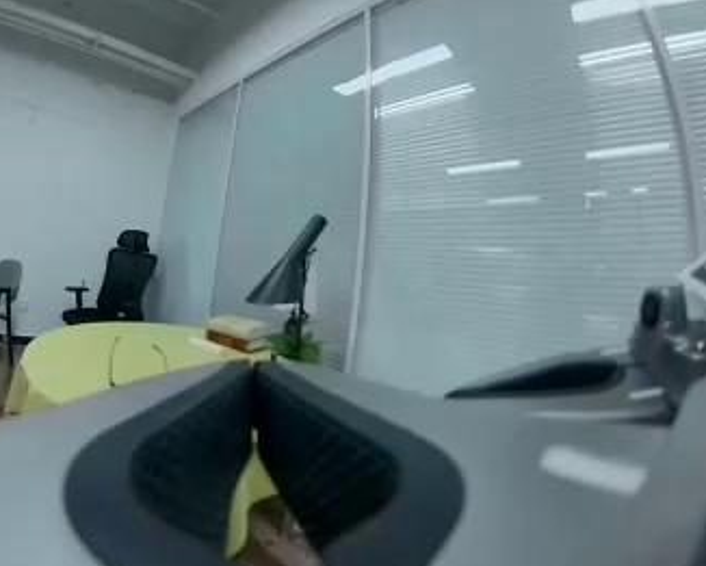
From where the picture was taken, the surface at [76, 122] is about 1.99 metres away.
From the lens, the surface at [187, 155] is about 2.44 metres away.
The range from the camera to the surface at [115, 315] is 2.33 metres.
